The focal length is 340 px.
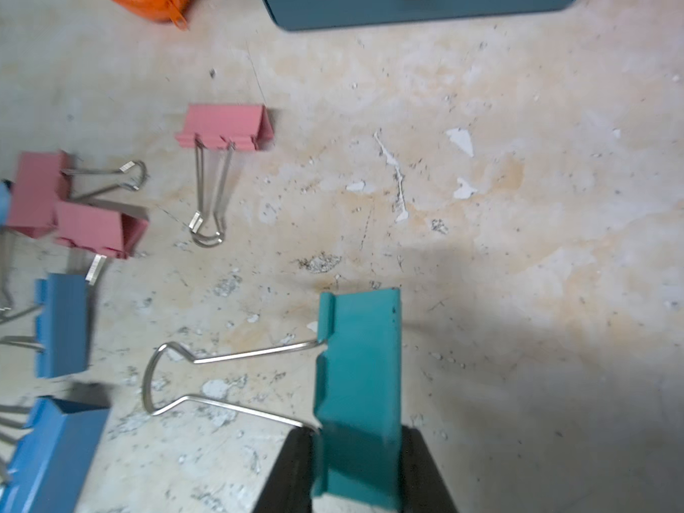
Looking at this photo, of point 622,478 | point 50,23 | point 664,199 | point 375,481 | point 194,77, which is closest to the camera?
point 375,481

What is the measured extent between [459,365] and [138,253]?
18.9 centimetres

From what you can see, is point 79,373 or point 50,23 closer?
point 79,373

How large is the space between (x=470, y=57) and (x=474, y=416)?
18.3 cm

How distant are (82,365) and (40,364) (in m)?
0.019

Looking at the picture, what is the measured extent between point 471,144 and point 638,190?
0.080 m

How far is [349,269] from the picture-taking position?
0.577ft

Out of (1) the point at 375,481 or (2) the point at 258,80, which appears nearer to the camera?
(1) the point at 375,481

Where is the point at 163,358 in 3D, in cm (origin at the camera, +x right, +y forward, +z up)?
(-9.5, 18.4, -5.1)

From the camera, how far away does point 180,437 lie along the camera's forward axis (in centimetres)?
17.1

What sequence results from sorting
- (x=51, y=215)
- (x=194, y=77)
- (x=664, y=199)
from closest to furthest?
(x=664, y=199) → (x=51, y=215) → (x=194, y=77)

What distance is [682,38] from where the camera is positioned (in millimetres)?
172

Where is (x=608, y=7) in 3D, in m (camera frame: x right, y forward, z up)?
(0.153, 0.187, 0.133)

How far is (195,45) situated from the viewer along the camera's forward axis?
0.247m

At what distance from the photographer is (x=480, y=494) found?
0.138m

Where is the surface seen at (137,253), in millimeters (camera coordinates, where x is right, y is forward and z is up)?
(-122, 207, 2)

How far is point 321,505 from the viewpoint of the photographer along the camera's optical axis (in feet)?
0.488

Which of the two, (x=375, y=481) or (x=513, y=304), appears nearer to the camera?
(x=375, y=481)

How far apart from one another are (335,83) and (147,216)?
14.0cm

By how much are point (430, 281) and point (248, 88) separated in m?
0.166

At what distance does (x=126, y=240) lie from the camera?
204 millimetres

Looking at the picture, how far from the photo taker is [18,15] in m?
0.304

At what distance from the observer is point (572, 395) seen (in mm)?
140
